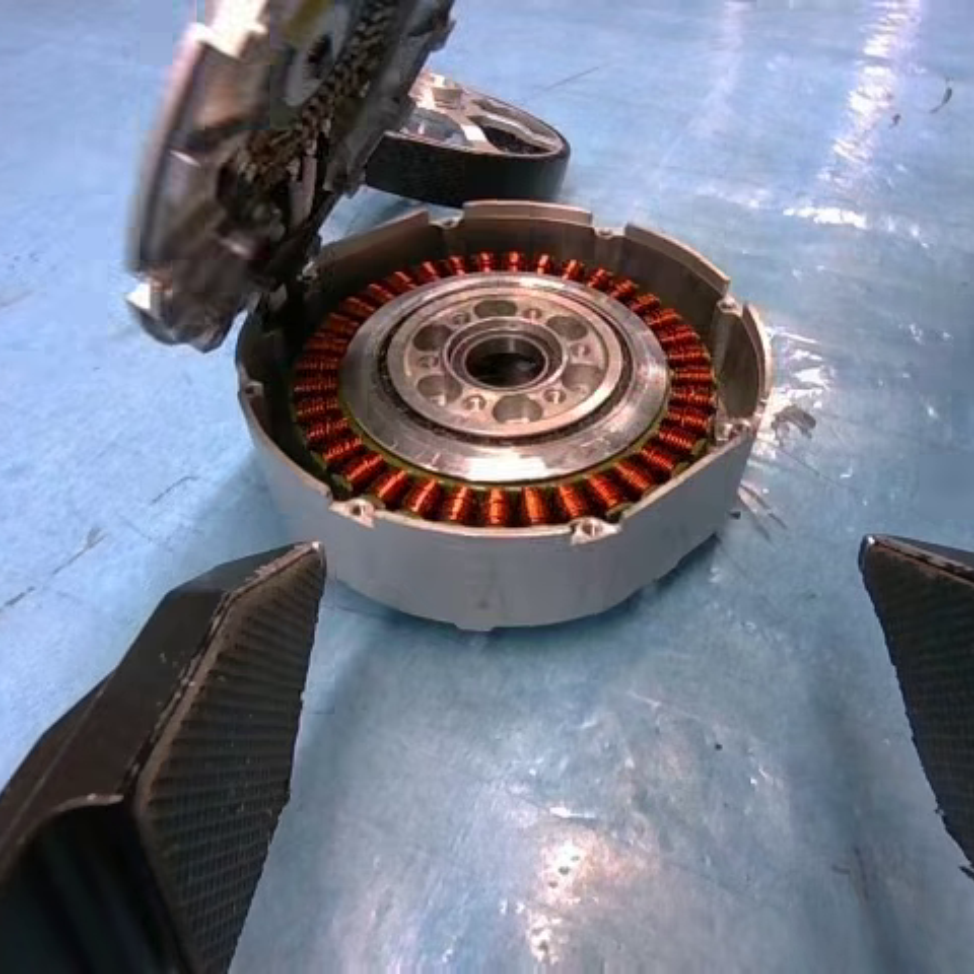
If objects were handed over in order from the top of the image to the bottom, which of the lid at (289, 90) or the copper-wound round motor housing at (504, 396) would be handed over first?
the lid

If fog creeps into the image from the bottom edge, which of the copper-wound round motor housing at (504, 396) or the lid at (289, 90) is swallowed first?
the copper-wound round motor housing

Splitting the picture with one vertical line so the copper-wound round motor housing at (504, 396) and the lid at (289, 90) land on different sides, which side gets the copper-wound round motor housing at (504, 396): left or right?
right

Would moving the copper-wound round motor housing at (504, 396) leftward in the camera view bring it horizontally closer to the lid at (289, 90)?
yes

